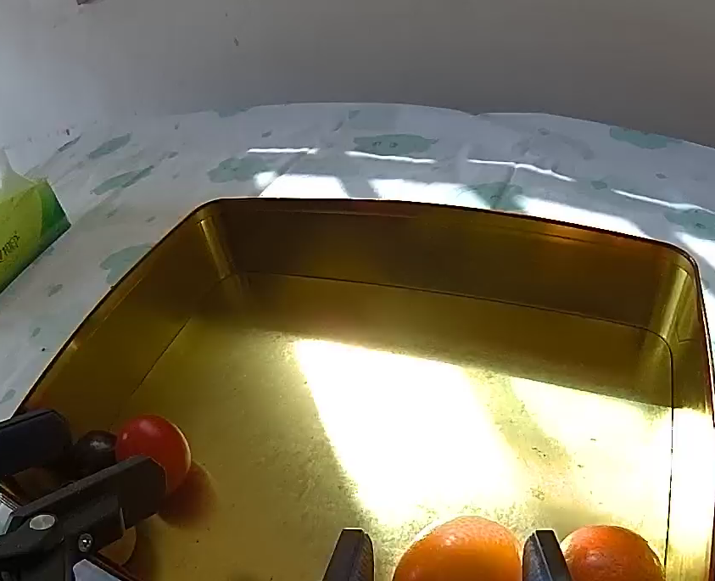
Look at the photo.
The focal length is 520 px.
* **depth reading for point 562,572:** 85 millimeters
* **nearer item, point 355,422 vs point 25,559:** Point 25,559
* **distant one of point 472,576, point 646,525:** Point 646,525
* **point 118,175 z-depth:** 494 millimeters
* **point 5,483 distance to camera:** 148 millimeters
